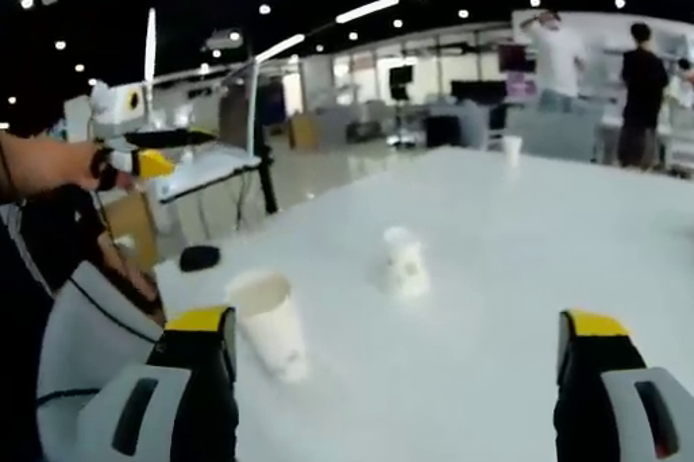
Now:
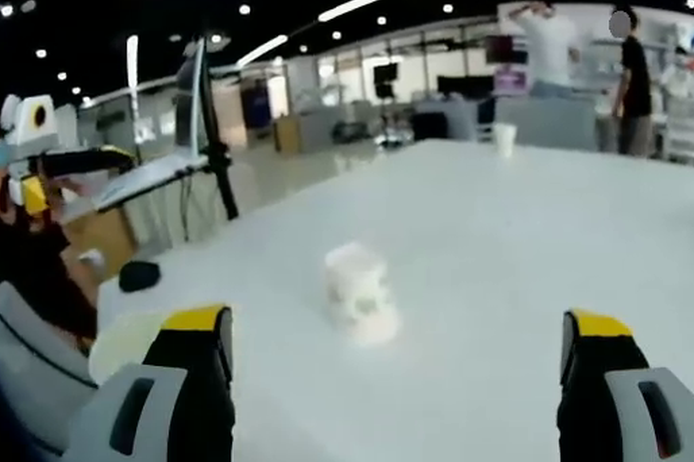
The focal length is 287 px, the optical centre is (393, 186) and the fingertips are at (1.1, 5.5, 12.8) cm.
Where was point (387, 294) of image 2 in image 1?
[413, 286]
